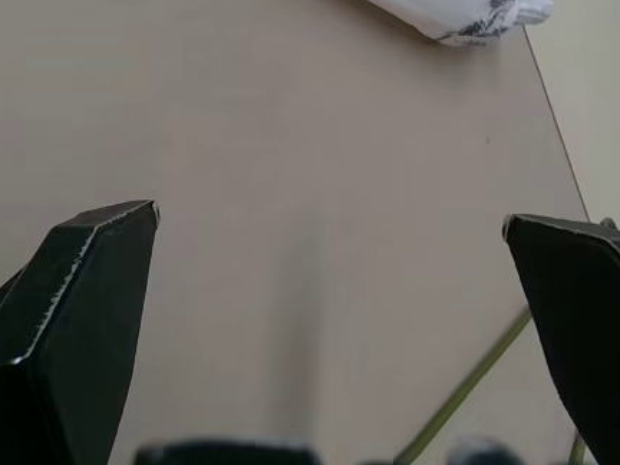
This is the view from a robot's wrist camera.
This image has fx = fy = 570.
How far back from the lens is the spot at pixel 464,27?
22.2 cm
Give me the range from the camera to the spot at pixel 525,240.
9.6 cm
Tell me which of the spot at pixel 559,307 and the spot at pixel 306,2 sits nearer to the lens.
the spot at pixel 559,307
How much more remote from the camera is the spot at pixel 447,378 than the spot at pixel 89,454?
15.2 cm
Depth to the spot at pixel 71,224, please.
7.4 cm
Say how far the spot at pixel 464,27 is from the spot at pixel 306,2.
6.4 cm
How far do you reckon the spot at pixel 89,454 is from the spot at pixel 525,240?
7.3 cm
